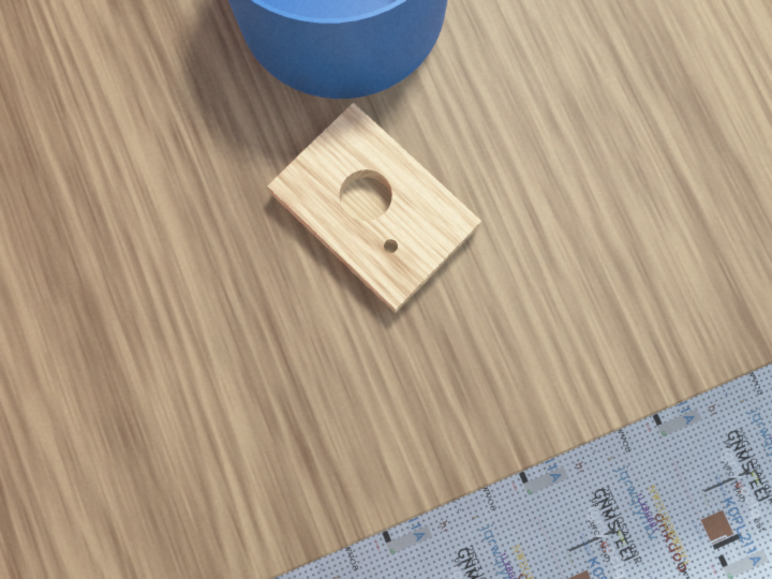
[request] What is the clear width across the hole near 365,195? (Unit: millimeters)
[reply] 37
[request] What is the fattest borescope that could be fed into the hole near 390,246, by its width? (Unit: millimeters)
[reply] 10
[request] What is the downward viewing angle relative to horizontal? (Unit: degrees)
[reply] 82
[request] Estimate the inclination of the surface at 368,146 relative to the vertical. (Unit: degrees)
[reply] 90
